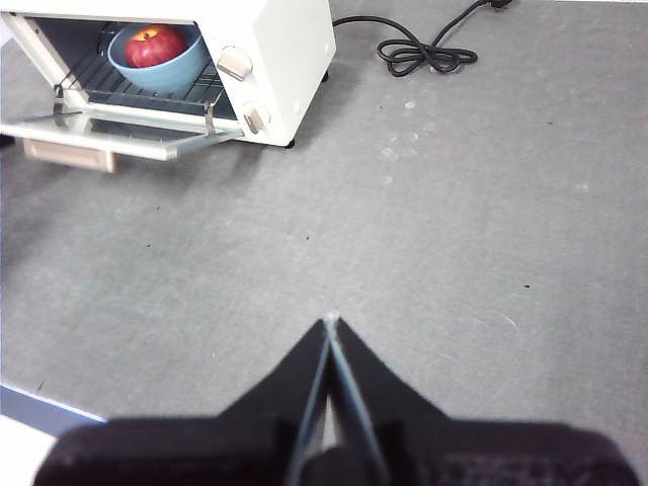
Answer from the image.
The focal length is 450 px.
Operator: x, y, z in centimeters of the apple relative to the camera (x right, y down, z forward)?
Robot: (-20.3, -23.2, 53.6)
